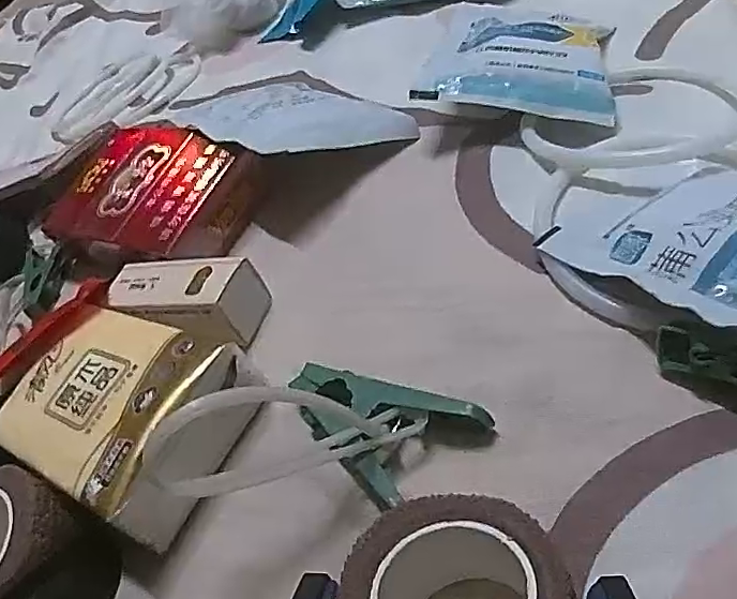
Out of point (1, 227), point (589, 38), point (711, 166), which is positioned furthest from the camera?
point (1, 227)

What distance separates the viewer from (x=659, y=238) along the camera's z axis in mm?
157

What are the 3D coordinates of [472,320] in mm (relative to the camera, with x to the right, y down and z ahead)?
(27, 5, 172)

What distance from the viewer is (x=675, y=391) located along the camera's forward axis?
13.9 centimetres

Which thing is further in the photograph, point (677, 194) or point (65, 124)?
point (65, 124)

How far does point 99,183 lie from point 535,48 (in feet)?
0.56

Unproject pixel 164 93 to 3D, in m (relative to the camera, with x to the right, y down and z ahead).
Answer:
(-0.120, -0.123, 0.363)

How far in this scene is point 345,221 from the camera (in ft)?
0.71

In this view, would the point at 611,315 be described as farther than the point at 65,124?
No

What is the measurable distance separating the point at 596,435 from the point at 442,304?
0.06m

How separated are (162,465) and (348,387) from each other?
0.160 ft

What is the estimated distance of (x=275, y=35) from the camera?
36.4 centimetres

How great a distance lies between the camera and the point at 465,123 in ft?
0.77

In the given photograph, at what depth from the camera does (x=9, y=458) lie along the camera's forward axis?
18.1 cm

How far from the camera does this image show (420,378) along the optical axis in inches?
6.48

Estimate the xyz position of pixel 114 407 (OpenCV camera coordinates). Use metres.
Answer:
(-0.064, 0.025, 0.156)

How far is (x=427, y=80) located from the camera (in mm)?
221

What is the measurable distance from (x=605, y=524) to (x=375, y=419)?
57 millimetres

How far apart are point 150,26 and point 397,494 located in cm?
44.5

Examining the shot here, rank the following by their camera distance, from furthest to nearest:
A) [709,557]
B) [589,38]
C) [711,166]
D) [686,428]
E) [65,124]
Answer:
[65,124], [589,38], [711,166], [686,428], [709,557]

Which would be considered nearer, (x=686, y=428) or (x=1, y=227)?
(x=686, y=428)

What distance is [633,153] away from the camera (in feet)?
0.60

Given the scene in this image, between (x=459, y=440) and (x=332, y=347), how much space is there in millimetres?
49
